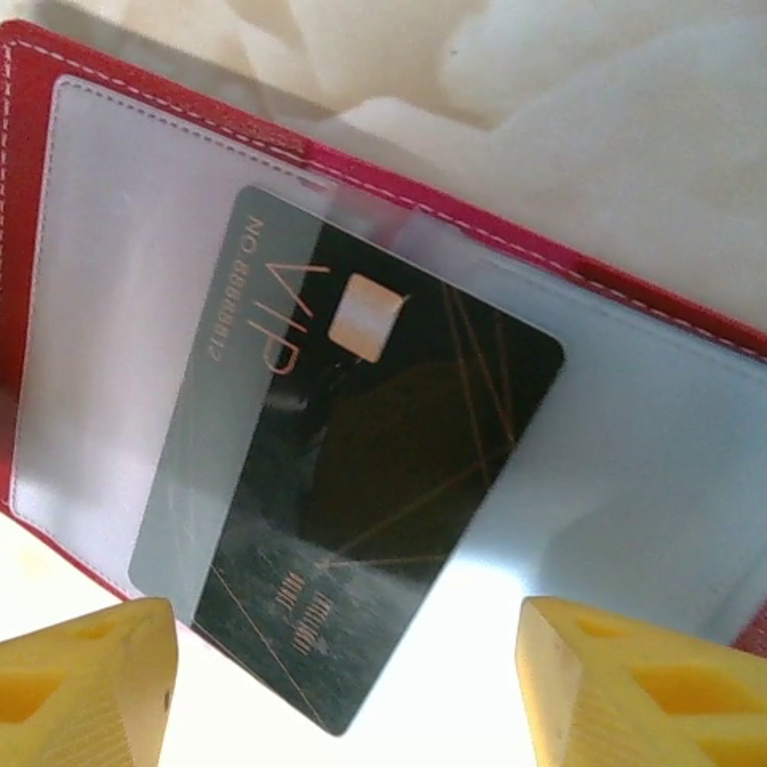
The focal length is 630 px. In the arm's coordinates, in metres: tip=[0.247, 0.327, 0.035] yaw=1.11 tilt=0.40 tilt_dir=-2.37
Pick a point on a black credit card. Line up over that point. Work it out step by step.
Black credit card: pixel (358, 480)
Spot straight below the gripper: (376, 576)
Error right in the picture ≈ -0.003 m
Error up in the picture ≈ 0.017 m
Picture right, in the arm's axes = (cos(yaw), sin(yaw)) = (cos(1.11), sin(1.11)) = (0.445, 0.896)
Picture up, in the arm's axes = (-sin(yaw), cos(yaw)) = (-0.896, 0.445)
Move = error right × picture right + error up × picture up = -0.003 × (0.445, 0.896) + 0.017 × (-0.896, 0.445) = (-0.017, 0.005) m
New position = tip + move = (0.247, 0.327) + (-0.017, 0.005) = (0.230, 0.332) m
Length of the move = √((-0.017)² + 0.005²) = 0.018 m
Lined up to begin with (within 0.02 m)? 0.018 < 0.02, so yes
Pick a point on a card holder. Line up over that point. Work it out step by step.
Card holder: pixel (19, 192)
Spot straight below the gripper: (376, 576)
Error right in the picture ≈ -0.070 m
Error up in the picture ≈ 0.062 m
Picture right, in the arm's axes = (cos(yaw), sin(yaw)) = (cos(1.11), sin(1.11)) = (0.445, 0.896)
Picture up, in the arm's axes = (-sin(yaw), cos(yaw)) = (-0.896, 0.445)
Move = error right × picture right + error up × picture up = -0.070 × (0.445, 0.896) + 0.062 × (-0.896, 0.445) = (-0.087, -0.035) m
New position = tip + move = (0.247, 0.327) + (-0.087, -0.035) = (0.160, 0.292) m
Length of the move = √((-0.087)² + (-0.035)²) = 0.094 m
Lined up to begin with (within 0.02 m)? 0.094 ≥ 0.02, so no
